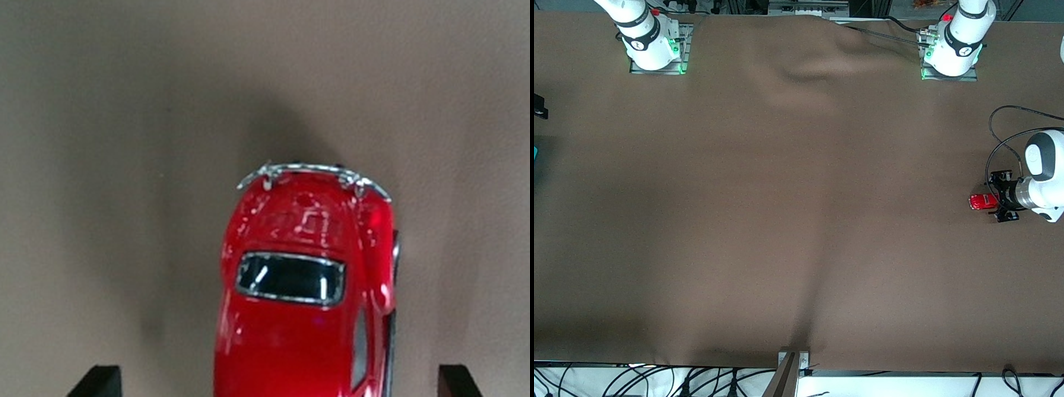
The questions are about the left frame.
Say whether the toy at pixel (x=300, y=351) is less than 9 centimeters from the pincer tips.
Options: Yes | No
Yes
